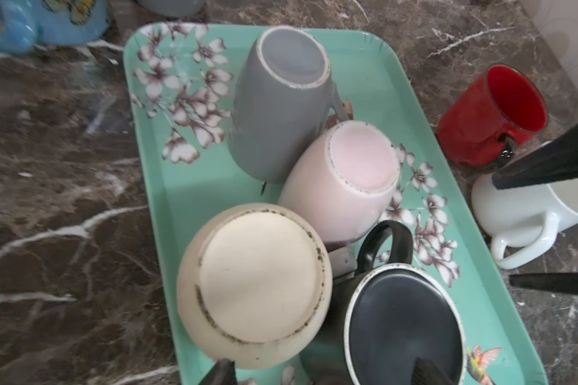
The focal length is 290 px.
> To pan the camera from the pink mug located at (340,185) toward the red mug located at (497,115), which way should it not turn, left or right?
left
> If depth is the z coordinate along the optical axis, pointing away from the lens, is the depth of the pink mug located at (340,185) lower than that of the red mug located at (497,115)?
yes
> Using pixel coordinates with the origin at the top-left corner, does the red mug located at (497,115) have a smaller x value than the pink mug located at (340,185)?
no
> If the photo were rotated 90 degrees clockwise, which would be further right: the red mug located at (497,115) or the pink mug located at (340,185)?
the red mug
